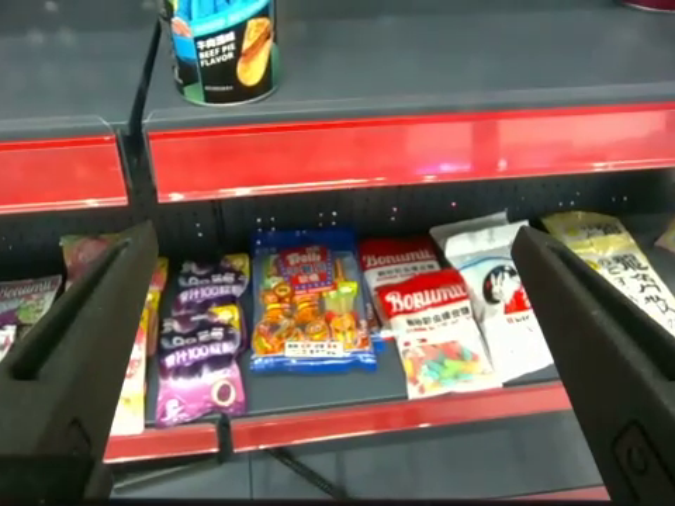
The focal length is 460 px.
The estimated distance from the spot at x=629, y=85 to the green-black can near x=221, y=49 is 24.5cm.
Relative to the camera, the green-black can near x=221, y=49 sits at a depth of 24.5cm.
From where the picture was taken, the spot at x=7, y=236 is about 65.8cm away.
From the lens, the spot at x=20, y=243 is about 67.0cm away.
The spot at x=629, y=85 is at a depth of 29.7cm.
When the spot at x=321, y=201 and the spot at x=488, y=373 are compared by camera distance, the farther is the spot at x=321, y=201.
